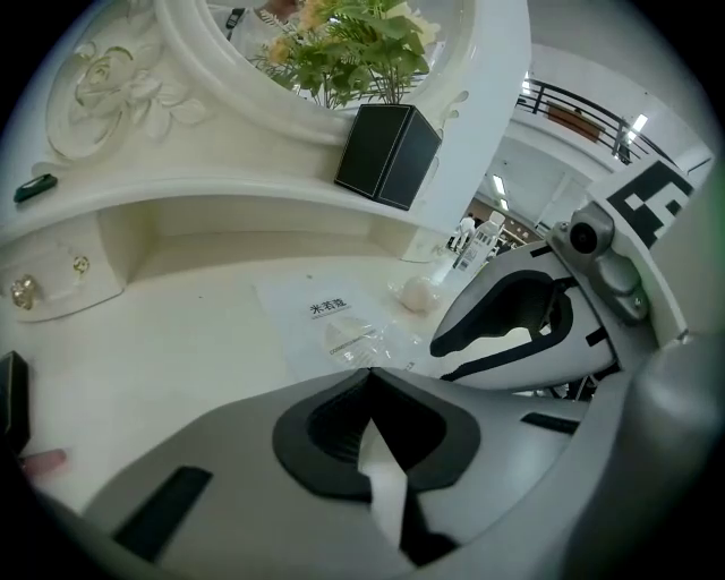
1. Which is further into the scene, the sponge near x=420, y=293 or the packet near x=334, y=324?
The more distant is the sponge.
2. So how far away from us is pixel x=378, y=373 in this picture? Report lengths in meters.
Estimated at 0.096 m.
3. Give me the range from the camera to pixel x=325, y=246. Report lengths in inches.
The depth is 10.1 in.
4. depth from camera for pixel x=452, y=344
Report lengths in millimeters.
It's about 109 mm away.
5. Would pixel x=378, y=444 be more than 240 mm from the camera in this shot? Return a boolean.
False
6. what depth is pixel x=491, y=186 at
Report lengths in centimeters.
Close to 279.5 cm.
